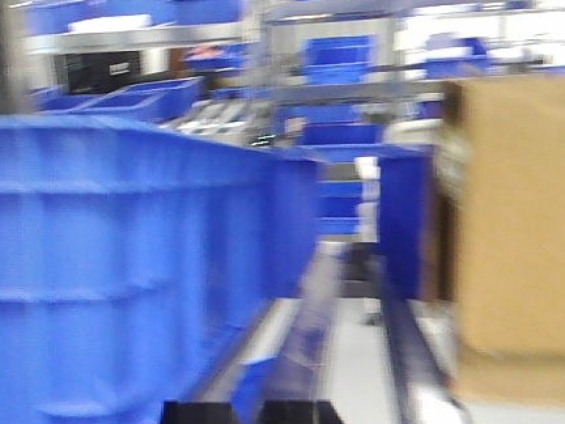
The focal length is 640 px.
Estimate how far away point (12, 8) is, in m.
0.916
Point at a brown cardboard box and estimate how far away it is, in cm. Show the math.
Pixel: (552, 247)
Opposite edges: (545, 75), (545, 401)
Apparent size = 401 − 75 = 326 px
Actual size ≈ 18.8 cm
Distance = focal length × actual size / apparent size = 640 × 18.8 / 326 = 36.9 cm
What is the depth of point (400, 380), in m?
0.470
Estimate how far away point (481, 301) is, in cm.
37.9
